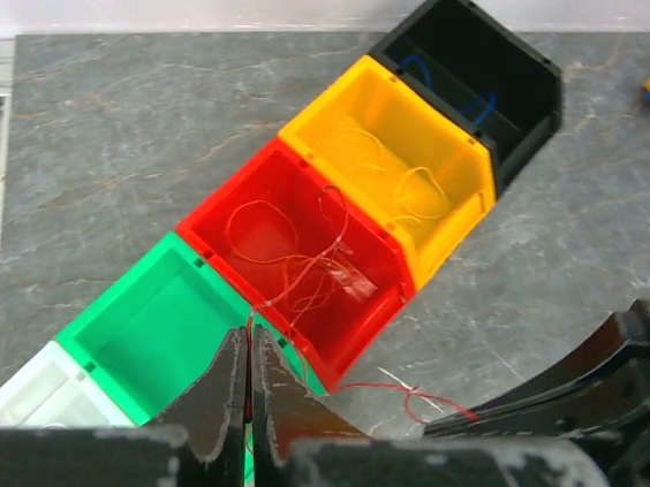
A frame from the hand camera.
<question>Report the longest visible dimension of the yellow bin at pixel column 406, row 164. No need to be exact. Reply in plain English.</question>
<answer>I make the yellow bin at pixel column 406, row 164 about 182 mm.</answer>
